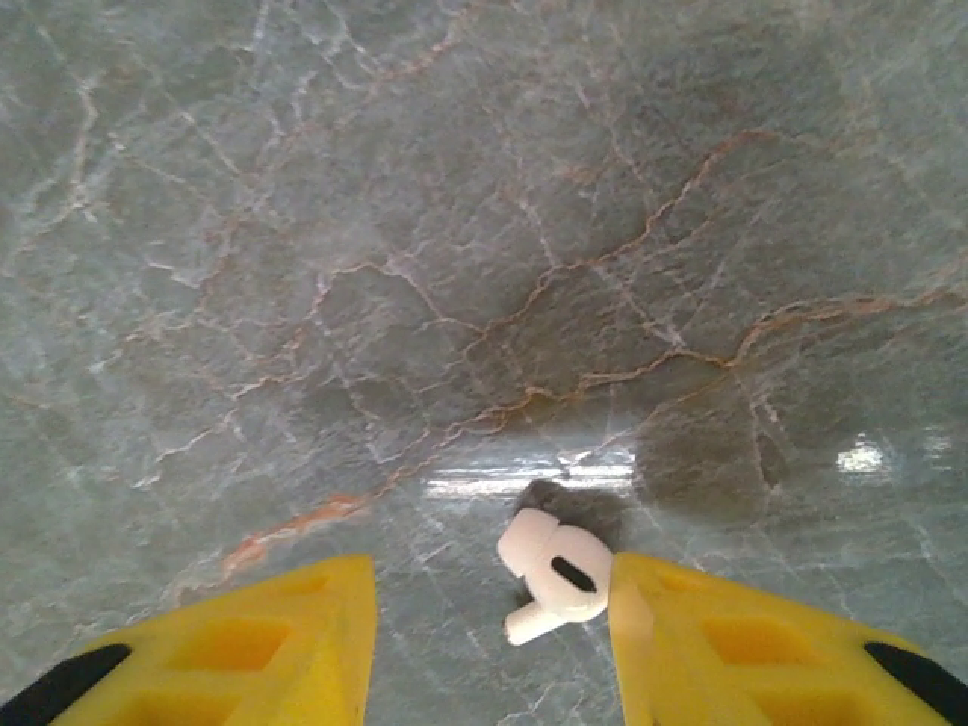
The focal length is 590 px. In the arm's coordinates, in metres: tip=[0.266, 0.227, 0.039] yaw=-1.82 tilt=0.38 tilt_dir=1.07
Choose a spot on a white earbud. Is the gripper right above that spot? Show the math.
White earbud: at (563, 563)
Spot straight below the gripper: (525, 520)
Error right in the image ≈ 0.008 m
Error up in the image ≈ -0.004 m
Image right, in the arm's axes = (cos(yaw), sin(yaw)) = (cos(-1.82), sin(-1.82)) = (-0.247, -0.969)
Image up, in the arm's axes = (-sin(yaw), cos(yaw)) = (0.969, -0.247)
Move = error right · image right + error up · image up = 0.008 · (-0.247, -0.969) + (-0.004) · (0.969, -0.247) = (-0.006, -0.007) m
Target = tip + move = (0.266, 0.227) + (-0.006, -0.007) = (0.260, 0.220) m
Distance to move = √((-0.006)² + (-0.007)²) = 0.009 m
Lined up (within 0.02 m)? 0.009 < 0.02, so yes
